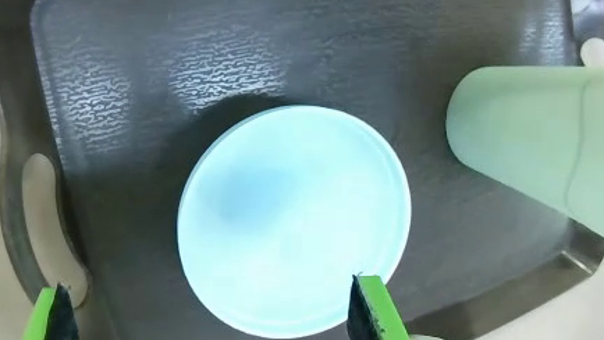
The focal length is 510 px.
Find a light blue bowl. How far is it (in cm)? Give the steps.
Location: (295, 204)
Edge pixels: (202, 303), (380, 136)
Apparent size = √((380 − 202)² + (303 − 136)²) = 244 px
Physical size ≈ 11.1 cm
Depth = focal length × physical size ÷ apparent size = 510 × 11.1 ÷ 244 = 23.2 cm
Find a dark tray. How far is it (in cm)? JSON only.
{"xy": [141, 31], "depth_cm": 24.8}
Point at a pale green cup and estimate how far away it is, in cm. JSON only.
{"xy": [601, 142], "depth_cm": 16.9}
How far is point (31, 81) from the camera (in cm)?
23.5
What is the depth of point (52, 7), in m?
0.236
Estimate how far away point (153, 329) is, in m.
0.281
